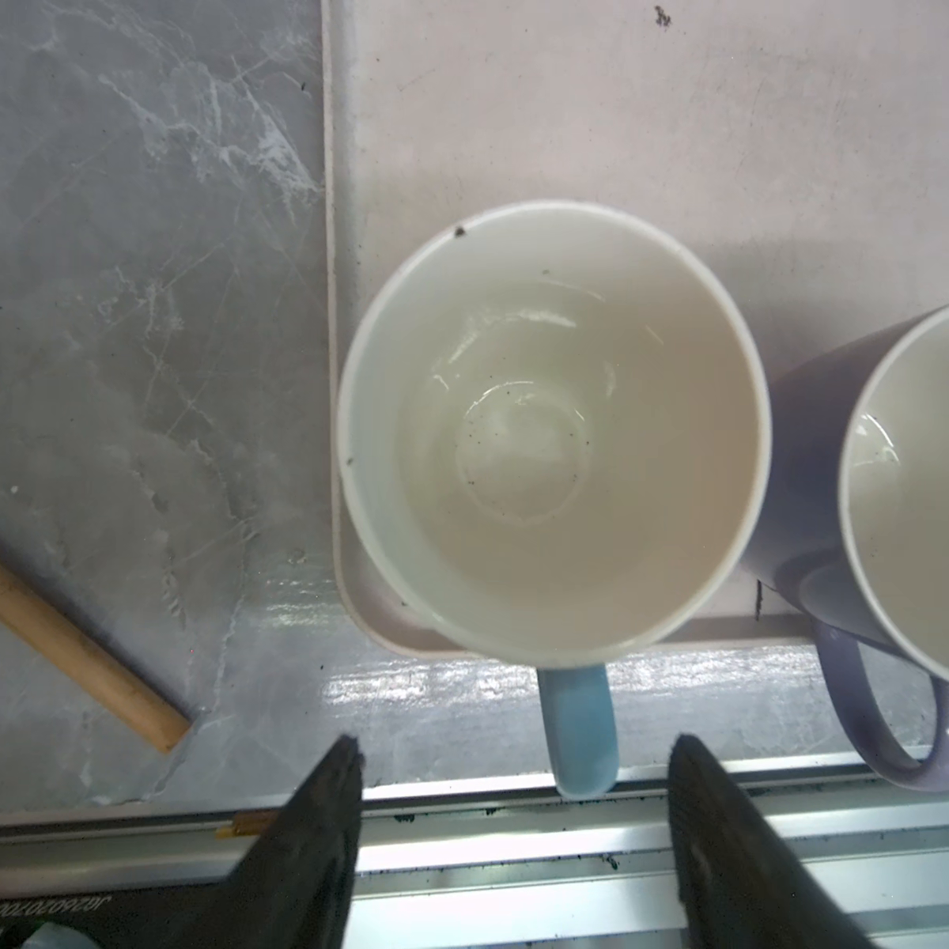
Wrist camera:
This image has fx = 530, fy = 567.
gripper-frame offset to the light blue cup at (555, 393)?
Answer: 1.6 centimeters right, 2.2 centimeters up and 12.6 centimeters forward, gripper frame.
